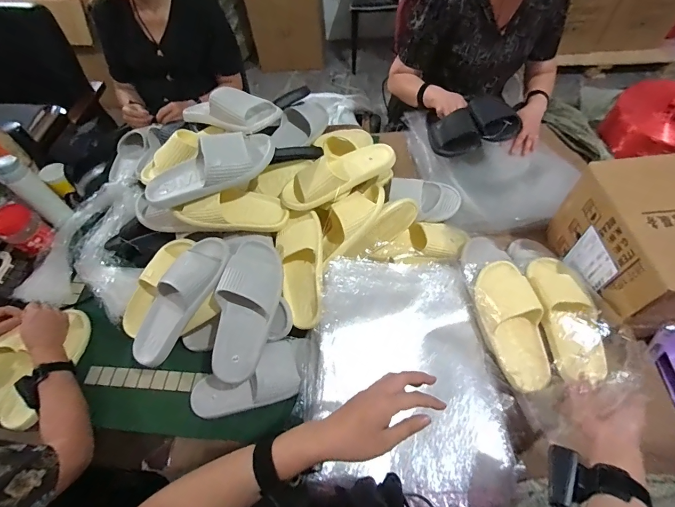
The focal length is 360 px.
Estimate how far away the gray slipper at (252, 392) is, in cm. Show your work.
Opposite edges: (190, 394), (306, 365)
Physical size across the line of sight ≈ 23.7 cm
Size in the image = √((306 − 190)² + (394 − 365)²) = 120 px
Depth = focal length × physical size ÷ size in the image = 360 × 23.7 ÷ 120 = 71.1 cm
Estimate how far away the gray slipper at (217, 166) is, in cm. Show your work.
Opposite edges: (145, 188), (275, 147)
Physical size across the line of sight ≈ 27.6 cm
Size in the image = √((275 − 145)² + (188 − 147)²) = 136 px
Depth = focal length × physical size ÷ size in the image = 360 × 27.6 ÷ 136 = 73.1 cm
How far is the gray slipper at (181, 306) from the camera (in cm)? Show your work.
Opposite edges: (220, 238), (135, 360)
Physical size across the line of sight ≈ 29.6 cm
Size in the image = √((220 − 135)² + (360 − 238)²) = 149 px
Depth = focal length × physical size ÷ size in the image = 360 × 29.6 ÷ 149 = 71.5 cm
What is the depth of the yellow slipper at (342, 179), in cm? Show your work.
Opposite edges: (280, 200), (392, 149)
Physical size across the line of sight ≈ 27.3 cm
Size in the image = √((392 − 280)² + (200 − 149)²) = 123 px
Depth = focal length × physical size ÷ size in the image = 360 × 27.3 ÷ 123 = 79.9 cm
